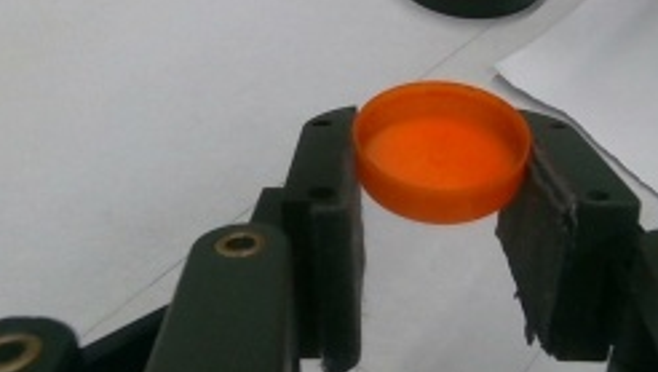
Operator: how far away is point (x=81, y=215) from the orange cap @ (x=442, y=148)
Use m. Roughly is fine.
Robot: Estimated: 0.14 m.
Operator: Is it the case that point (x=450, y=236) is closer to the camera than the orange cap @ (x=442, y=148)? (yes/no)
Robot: no
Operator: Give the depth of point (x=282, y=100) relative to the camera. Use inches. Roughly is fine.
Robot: Roughly 8 in from the viewpoint.
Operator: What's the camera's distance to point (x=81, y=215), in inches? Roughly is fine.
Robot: Depth: 7 in.
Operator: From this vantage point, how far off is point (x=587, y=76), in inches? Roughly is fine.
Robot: Roughly 8 in from the viewpoint.
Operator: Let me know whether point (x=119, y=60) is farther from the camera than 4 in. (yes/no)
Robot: yes
